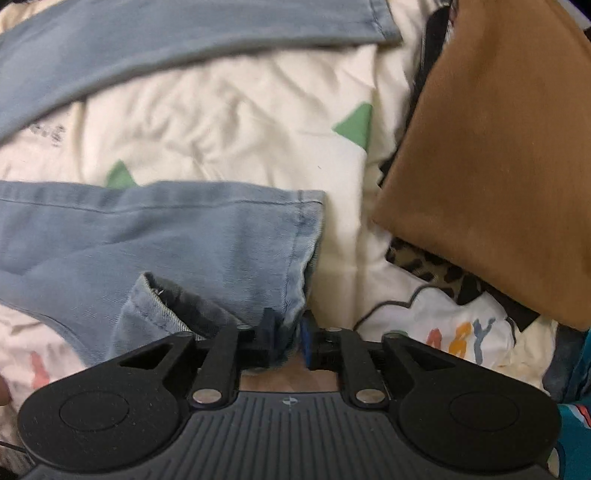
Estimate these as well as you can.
Estimate how far from the lens the spot at pixel <128, 450> is. Report lengths in metres. Format: JSON
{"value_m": 0.032}

Estimate how far from the lens the spot at pixel <352, 33> is. Report lengths in metres. Format: JSON
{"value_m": 0.204}

Estimate how far from the lens the spot at pixel <507, 176> is. Report lengths in metres. Format: JSON
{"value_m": 0.134}

Estimate how far from the lens the spot at pixel <356, 381> is. Report lengths in metres. Format: JSON
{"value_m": 0.062}

Estimate how far from the lens the spot at pixel <169, 173> is. Report lengths in metres. Format: JSON
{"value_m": 0.204}

Estimate how far from the lens the spot at pixel <416, 219> is. Report lengths in metres. Format: JSON
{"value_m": 0.164}

Estimate the true distance between the spot at pixel <416, 219> and the spot at pixel <169, 173>. Report lengths in metres. Format: JSON
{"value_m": 0.188}

Please tell me the depth of the spot at pixel <300, 176> as seen from the camera. Report lengths in metres. Format: JSON
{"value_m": 0.202}

